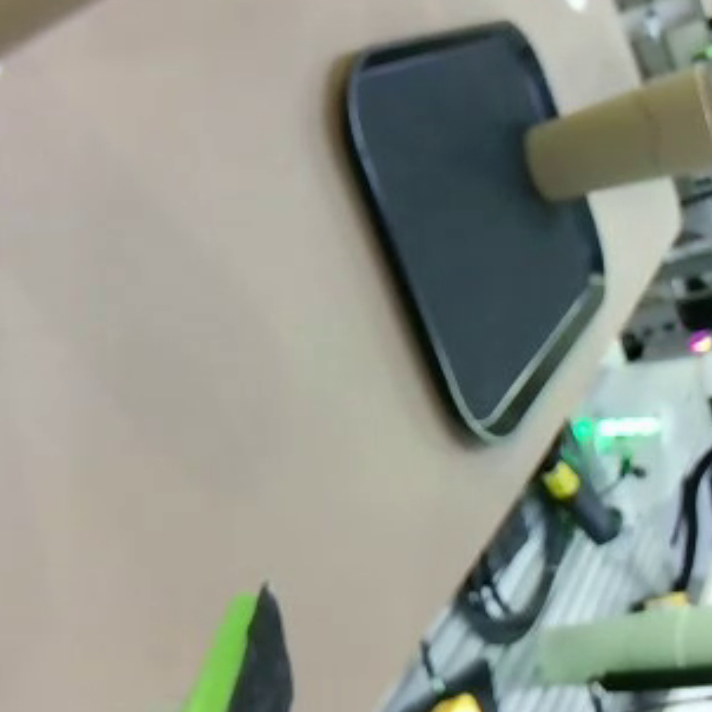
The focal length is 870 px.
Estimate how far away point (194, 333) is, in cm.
35.6
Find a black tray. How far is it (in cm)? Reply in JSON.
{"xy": [496, 262], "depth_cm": 61.6}
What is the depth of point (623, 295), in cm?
85.2
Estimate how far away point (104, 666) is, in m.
0.280
